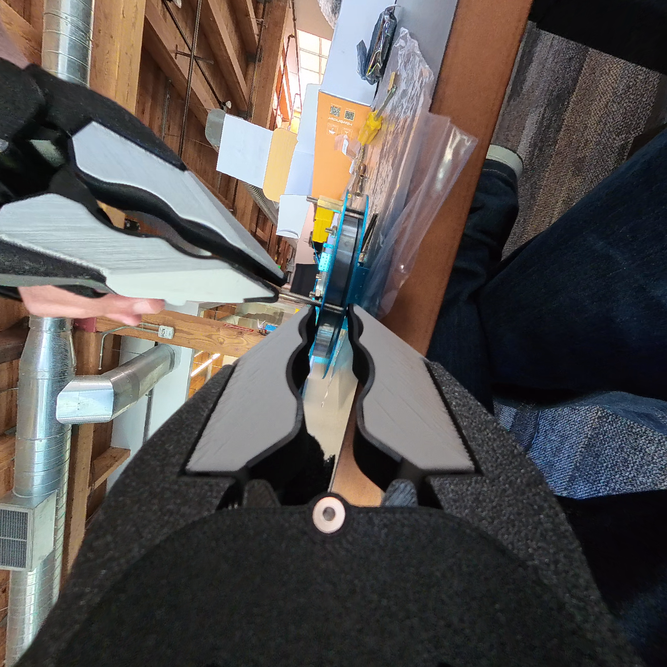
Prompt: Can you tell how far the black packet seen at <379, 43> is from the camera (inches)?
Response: ~14.2 in

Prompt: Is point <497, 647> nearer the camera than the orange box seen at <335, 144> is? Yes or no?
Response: yes

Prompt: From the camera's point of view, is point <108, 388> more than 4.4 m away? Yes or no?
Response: no

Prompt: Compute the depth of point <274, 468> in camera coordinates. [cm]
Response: ~6.8 cm

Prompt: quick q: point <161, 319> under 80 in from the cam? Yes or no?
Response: no

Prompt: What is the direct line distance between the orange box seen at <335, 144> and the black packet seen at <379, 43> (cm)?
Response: ~17.3 cm

